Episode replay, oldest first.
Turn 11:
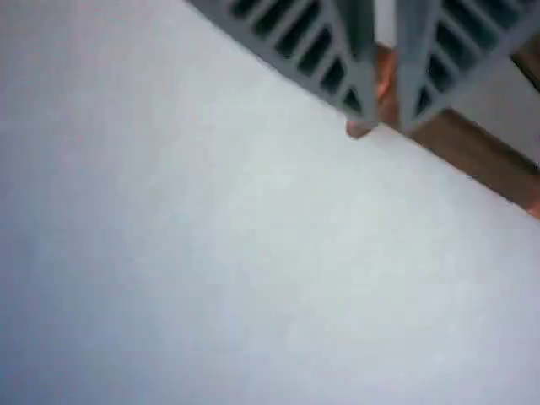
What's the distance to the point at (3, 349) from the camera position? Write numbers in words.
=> Nineteen centimetres.
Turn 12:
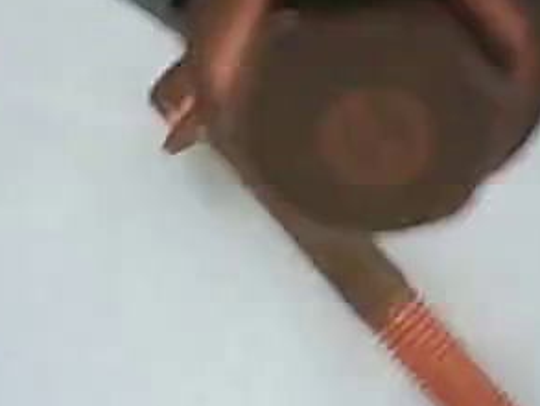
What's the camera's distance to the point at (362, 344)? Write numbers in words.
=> Twenty-nine centimetres.
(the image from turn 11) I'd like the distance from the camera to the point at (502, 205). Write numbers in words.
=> Nineteen centimetres.
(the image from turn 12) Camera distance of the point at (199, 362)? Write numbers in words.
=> Twenty-eight centimetres.
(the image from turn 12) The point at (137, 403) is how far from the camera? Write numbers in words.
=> Twenty-eight centimetres.
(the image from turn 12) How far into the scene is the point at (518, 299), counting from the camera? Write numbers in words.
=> Thirty centimetres.
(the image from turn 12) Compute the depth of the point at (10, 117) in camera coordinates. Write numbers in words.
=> Twenty-eight centimetres.
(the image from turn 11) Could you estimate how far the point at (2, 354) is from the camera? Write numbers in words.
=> Nineteen centimetres.
